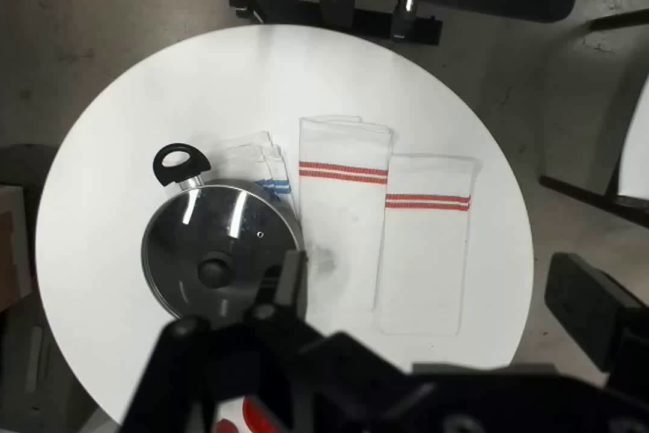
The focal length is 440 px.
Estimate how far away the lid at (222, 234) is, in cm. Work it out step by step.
Physical span ≈ 23.6 cm
Endpoints: (164, 307), (256, 193)
Span in pixels = √((256 - 164)² + (307 - 193)²) = 146 px
Distance = focal length · physical span / span in pixels = 440 · 23.6 / 146 = 71.1 cm
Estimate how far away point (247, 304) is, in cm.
68.5
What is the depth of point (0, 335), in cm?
146.6
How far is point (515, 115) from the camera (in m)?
1.422
